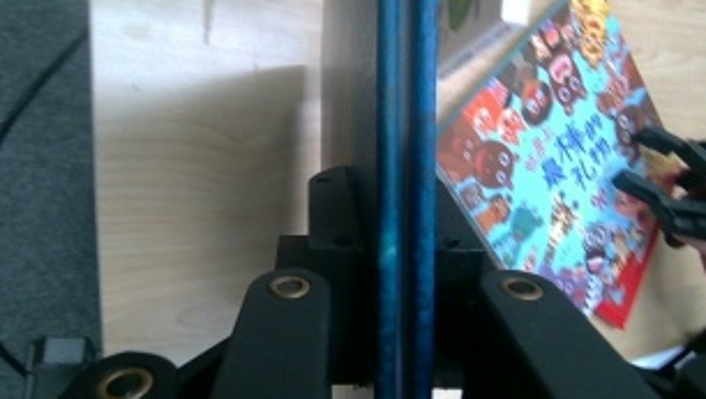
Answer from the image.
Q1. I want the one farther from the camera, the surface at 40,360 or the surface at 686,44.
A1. When the surface at 40,360 and the surface at 686,44 are compared by camera distance, the farther is the surface at 686,44.

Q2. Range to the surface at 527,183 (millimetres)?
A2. The camera depth at the surface at 527,183 is 459 millimetres.

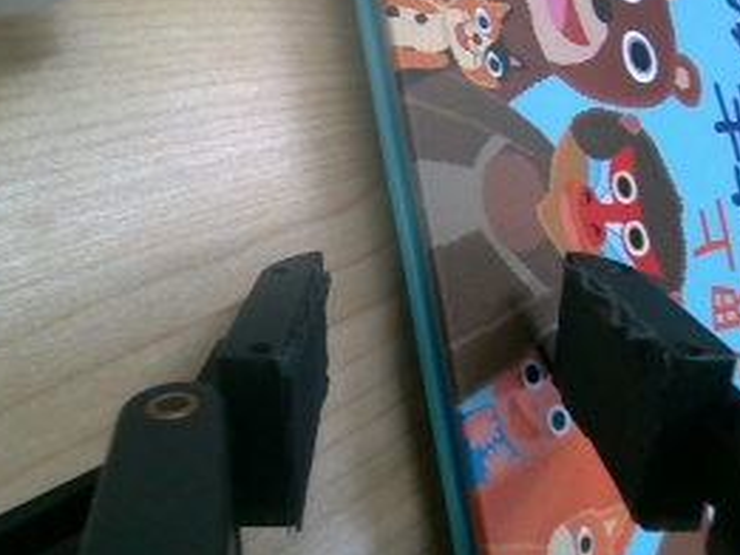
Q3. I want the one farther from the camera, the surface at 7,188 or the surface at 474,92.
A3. When the surface at 7,188 and the surface at 474,92 are compared by camera distance, the farther is the surface at 474,92.

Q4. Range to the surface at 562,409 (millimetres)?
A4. The camera depth at the surface at 562,409 is 95 millimetres.

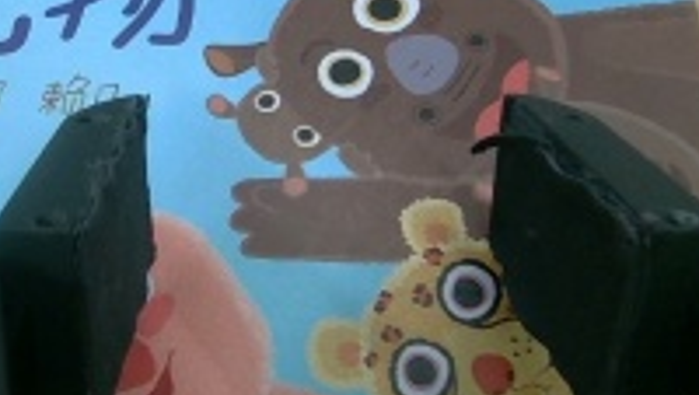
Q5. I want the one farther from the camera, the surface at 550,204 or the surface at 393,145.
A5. When the surface at 550,204 and the surface at 393,145 are compared by camera distance, the farther is the surface at 393,145.

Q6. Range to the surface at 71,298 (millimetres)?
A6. The camera depth at the surface at 71,298 is 67 millimetres.

